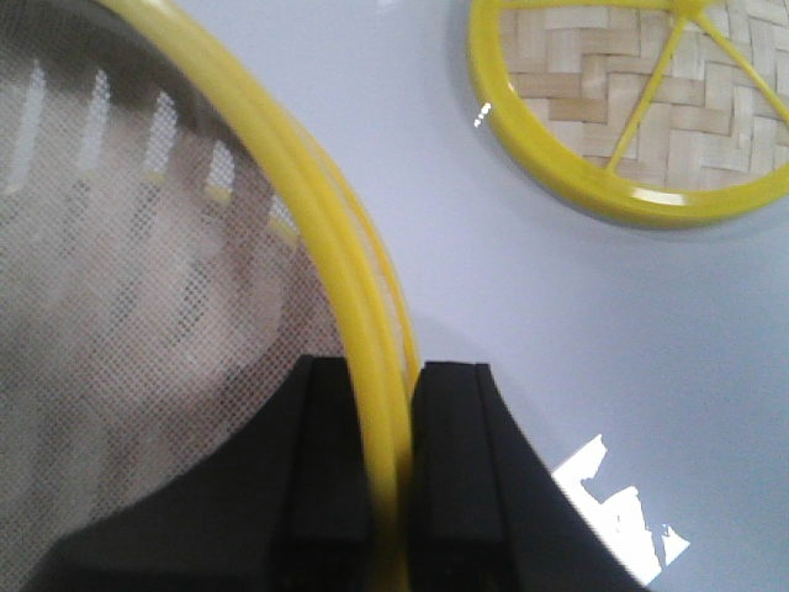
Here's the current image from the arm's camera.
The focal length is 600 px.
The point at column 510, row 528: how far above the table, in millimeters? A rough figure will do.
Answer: Its height is 221 mm.
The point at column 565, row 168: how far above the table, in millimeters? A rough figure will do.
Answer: It's 17 mm up.
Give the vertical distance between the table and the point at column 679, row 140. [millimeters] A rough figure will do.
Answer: Its height is 26 mm.
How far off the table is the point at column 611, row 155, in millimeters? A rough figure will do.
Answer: It's 22 mm up.
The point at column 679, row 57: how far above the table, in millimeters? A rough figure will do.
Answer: Its height is 36 mm.
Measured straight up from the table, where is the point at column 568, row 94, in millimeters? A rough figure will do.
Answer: Its height is 26 mm.
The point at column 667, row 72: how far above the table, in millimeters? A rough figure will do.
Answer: Its height is 34 mm.
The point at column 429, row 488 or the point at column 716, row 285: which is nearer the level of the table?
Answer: It's the point at column 716, row 285.
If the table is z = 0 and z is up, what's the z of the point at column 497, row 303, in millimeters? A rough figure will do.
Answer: It's 0 mm up.
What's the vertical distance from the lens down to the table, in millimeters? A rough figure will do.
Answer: It's 297 mm up.
